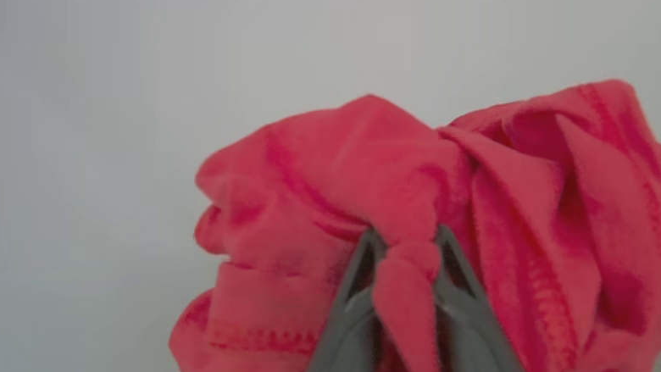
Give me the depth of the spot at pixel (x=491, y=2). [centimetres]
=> 38.7
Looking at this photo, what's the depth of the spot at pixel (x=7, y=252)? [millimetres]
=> 546
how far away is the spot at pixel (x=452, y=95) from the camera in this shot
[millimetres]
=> 473
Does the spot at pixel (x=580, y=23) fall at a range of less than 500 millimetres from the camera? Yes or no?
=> yes
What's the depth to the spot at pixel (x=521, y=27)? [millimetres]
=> 394
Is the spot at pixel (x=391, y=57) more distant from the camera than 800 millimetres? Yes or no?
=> no
